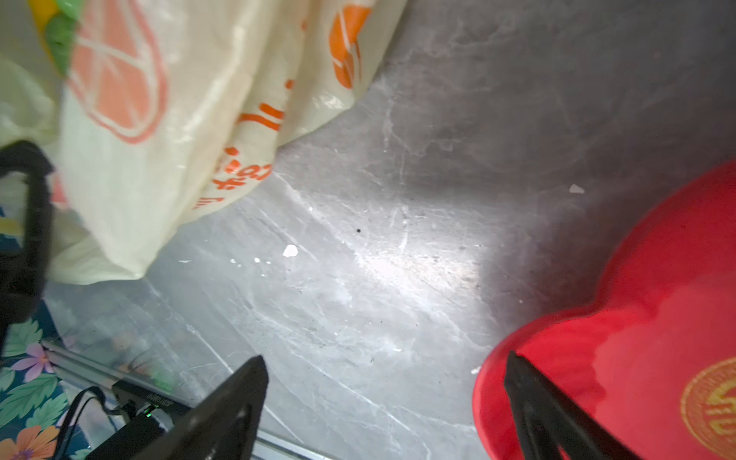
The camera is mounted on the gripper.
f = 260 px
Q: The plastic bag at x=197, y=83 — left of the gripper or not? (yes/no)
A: yes
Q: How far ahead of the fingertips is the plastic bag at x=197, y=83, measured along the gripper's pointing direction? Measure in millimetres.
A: 22
